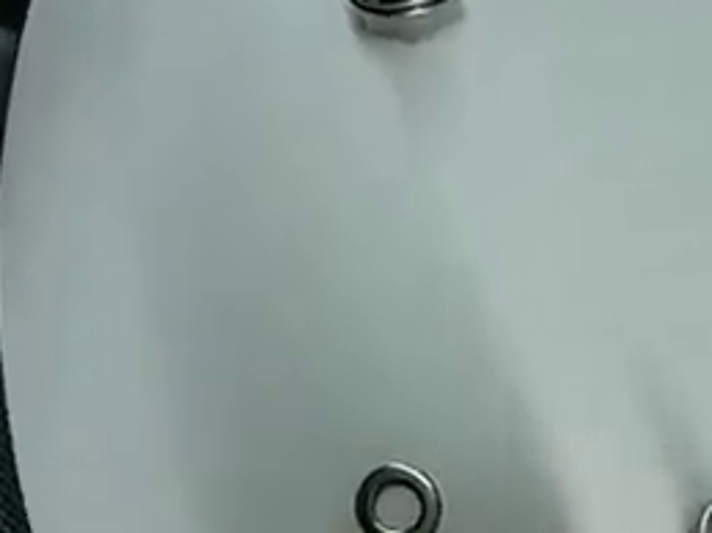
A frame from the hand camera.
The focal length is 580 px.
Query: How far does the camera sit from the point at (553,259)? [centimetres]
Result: 13.7 cm
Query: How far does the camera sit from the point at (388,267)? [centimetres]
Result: 14.6 cm
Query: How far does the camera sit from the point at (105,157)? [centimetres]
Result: 18.7 cm
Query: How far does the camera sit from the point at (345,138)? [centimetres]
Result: 16.5 cm
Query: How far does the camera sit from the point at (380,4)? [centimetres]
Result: 16.4 cm
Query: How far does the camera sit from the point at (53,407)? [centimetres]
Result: 15.6 cm
